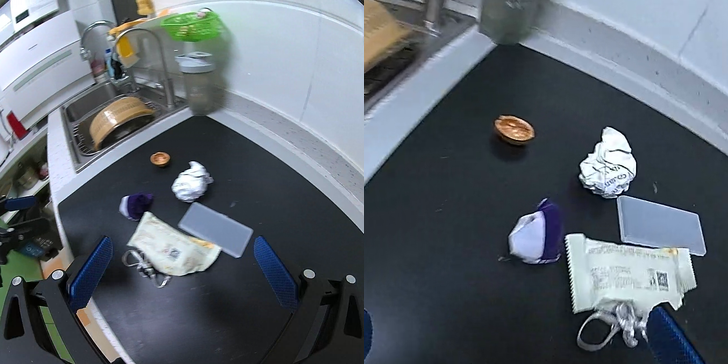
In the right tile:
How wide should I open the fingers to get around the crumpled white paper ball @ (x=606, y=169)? 4.6 cm
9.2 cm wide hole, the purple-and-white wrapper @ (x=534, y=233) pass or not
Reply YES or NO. YES
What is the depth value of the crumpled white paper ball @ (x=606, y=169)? 28.5 cm
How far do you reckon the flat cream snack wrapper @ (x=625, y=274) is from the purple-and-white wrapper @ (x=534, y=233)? 7.9 cm
